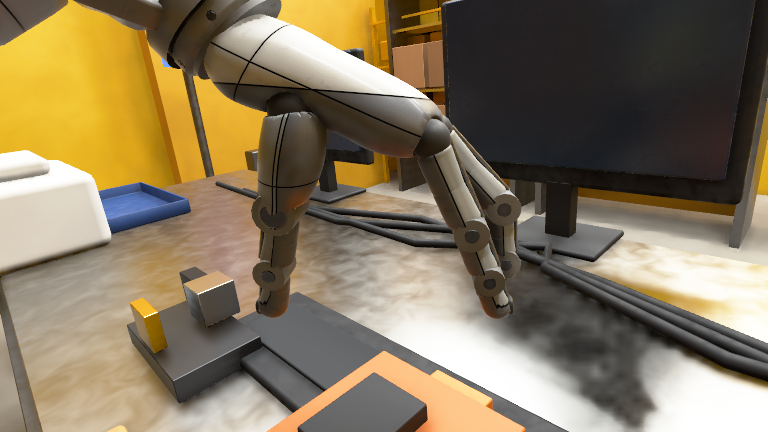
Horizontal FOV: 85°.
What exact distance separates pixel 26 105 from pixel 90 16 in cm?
77.5

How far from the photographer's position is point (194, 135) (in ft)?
11.011

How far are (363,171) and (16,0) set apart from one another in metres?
4.536

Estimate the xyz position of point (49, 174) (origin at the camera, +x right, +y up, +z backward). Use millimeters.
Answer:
(-919, 114, -1162)

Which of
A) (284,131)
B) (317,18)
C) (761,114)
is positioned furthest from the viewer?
(317,18)

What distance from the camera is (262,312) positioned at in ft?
0.771

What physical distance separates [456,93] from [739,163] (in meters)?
0.574

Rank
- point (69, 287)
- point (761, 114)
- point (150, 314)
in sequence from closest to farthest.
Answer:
1. point (150, 314)
2. point (69, 287)
3. point (761, 114)

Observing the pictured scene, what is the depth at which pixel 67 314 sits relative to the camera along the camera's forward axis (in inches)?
33.27

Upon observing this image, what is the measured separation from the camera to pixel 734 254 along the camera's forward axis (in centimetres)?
248.9

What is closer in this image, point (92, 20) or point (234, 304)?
point (234, 304)

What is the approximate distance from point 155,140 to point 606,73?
11.663 feet

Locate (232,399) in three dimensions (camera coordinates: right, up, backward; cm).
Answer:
(-20.4, -24.8, -57.1)

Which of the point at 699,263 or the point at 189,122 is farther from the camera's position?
the point at 189,122

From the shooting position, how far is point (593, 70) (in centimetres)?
80.8

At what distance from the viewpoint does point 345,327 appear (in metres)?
0.680

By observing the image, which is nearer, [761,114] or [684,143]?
[684,143]

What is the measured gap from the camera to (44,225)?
1.100 meters

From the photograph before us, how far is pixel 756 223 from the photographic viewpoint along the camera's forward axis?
2885 mm

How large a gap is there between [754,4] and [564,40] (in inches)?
11.11

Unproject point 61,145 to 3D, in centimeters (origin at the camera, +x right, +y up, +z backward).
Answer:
(-232.9, 50.9, -305.6)

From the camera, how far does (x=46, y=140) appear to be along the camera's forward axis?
299.2 cm
